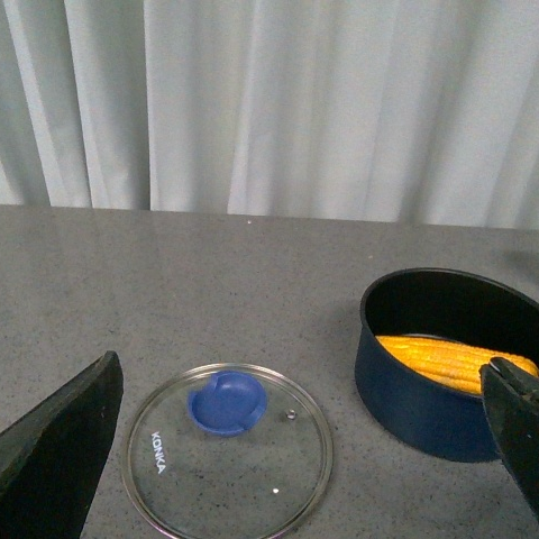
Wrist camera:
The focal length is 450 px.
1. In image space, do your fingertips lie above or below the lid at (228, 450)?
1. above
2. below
1
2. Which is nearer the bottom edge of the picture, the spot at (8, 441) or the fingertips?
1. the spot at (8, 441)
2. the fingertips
1
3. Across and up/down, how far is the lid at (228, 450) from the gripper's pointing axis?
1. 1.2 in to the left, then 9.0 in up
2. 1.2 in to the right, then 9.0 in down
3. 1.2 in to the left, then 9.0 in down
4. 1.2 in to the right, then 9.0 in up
3
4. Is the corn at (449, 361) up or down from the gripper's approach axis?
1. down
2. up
1
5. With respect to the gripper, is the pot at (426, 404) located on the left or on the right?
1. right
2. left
1
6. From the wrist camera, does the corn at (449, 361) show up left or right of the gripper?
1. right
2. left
1
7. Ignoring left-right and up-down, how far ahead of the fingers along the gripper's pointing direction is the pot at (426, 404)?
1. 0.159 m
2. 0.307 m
1
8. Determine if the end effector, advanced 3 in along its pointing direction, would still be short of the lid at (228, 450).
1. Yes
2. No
1
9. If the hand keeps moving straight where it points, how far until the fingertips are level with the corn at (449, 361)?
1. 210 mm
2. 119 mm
1
